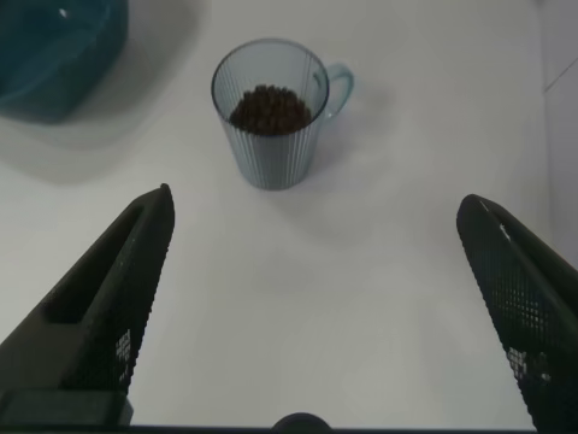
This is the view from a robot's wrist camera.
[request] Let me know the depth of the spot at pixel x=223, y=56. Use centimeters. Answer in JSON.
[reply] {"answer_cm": 42.5}
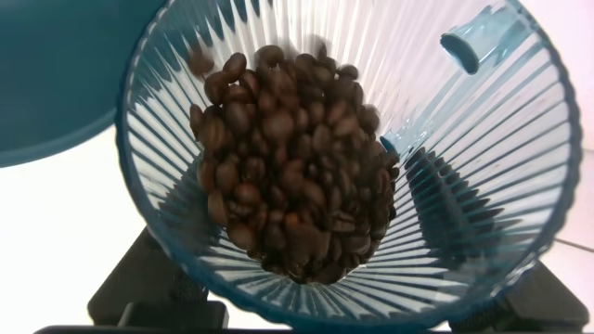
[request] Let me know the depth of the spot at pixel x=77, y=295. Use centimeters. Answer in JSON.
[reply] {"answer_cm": 20.4}
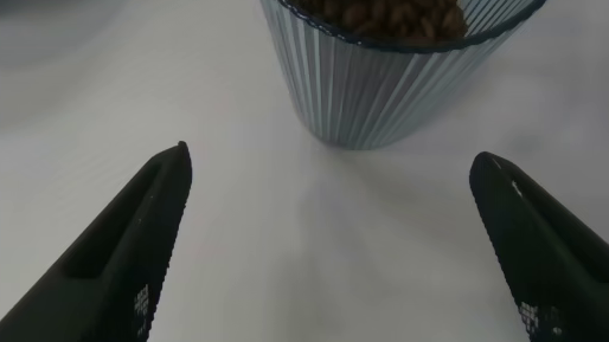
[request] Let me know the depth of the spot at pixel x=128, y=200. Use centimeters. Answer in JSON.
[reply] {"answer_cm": 9.4}
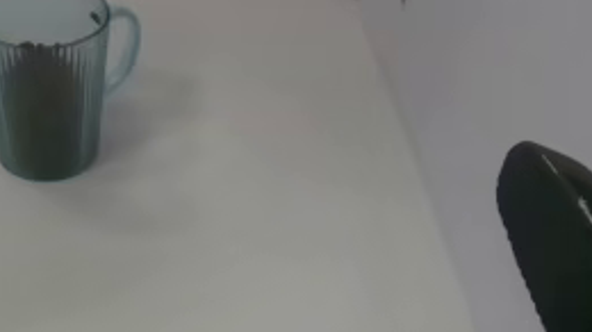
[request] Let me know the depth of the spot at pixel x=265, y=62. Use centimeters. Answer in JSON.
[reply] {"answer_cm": 62.8}
